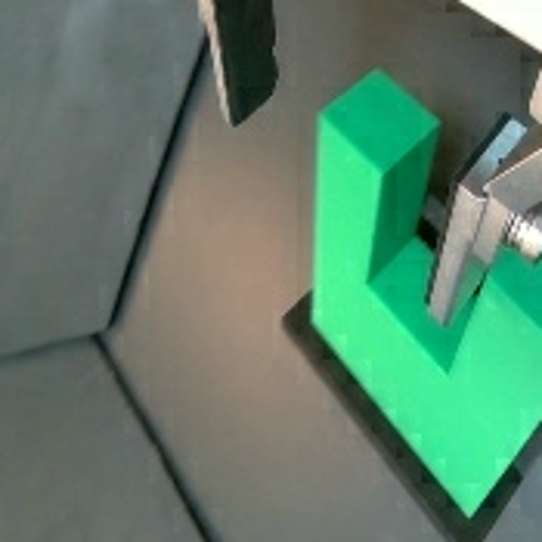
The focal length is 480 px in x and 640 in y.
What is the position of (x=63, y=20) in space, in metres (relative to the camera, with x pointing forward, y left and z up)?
(0.319, 0.131, 0.119)

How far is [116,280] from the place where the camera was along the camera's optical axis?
1.242ft

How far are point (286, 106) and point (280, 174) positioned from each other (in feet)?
0.10

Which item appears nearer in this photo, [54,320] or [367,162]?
[367,162]

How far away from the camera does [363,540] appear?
261 mm

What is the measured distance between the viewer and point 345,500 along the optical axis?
268 mm

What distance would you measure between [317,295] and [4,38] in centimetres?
24.6

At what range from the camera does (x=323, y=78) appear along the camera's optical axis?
10.71 inches

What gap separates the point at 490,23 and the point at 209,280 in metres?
0.20

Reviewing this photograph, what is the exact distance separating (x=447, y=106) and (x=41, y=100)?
0.26 meters

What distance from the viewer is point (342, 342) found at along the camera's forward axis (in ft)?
0.74

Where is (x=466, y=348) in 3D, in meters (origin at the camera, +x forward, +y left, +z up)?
(0.151, -0.063, -0.019)

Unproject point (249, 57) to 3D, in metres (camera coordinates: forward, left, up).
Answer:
(0.157, 0.007, 0.052)

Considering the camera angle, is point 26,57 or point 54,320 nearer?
point 26,57

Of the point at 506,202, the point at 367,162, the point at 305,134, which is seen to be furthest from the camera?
the point at 305,134

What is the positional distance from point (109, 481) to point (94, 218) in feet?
0.47

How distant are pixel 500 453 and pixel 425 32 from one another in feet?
0.51

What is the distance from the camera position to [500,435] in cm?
15.5

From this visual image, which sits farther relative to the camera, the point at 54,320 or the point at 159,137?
the point at 54,320

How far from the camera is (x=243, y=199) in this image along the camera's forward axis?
12.26 inches

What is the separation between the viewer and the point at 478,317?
0.462ft

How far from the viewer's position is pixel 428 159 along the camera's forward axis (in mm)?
169

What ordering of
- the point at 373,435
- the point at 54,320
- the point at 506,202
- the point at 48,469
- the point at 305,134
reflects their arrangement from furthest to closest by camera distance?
1. the point at 54,320
2. the point at 48,469
3. the point at 305,134
4. the point at 373,435
5. the point at 506,202
